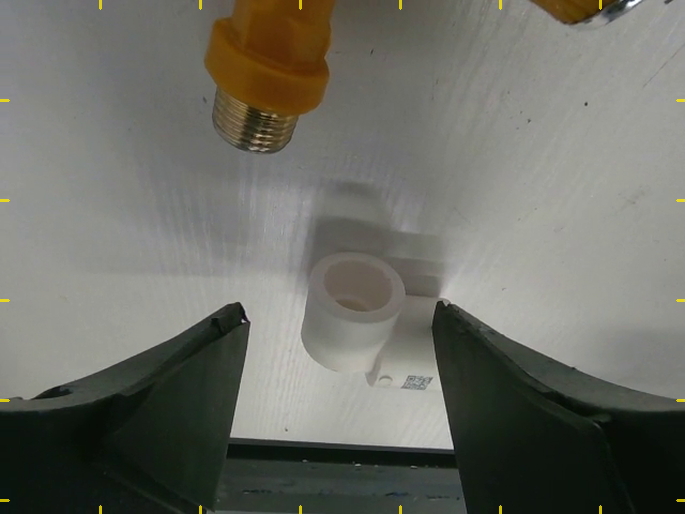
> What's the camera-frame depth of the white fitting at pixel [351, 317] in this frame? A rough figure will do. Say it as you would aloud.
thirteen centimetres
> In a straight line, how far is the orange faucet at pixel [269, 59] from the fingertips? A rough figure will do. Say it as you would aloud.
nine centimetres
